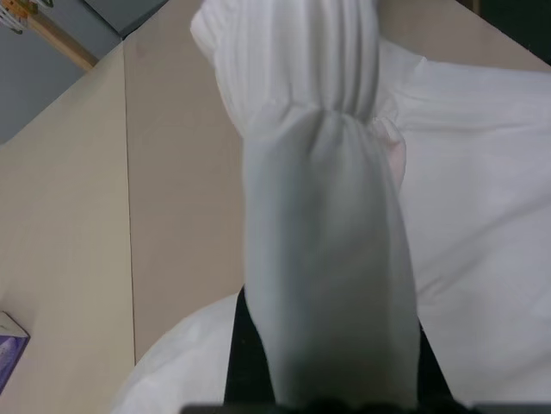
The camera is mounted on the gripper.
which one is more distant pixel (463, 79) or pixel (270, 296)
Pixel (463, 79).
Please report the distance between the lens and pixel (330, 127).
10.9cm.
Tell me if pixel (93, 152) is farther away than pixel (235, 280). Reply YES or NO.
YES.
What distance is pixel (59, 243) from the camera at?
42.1cm.
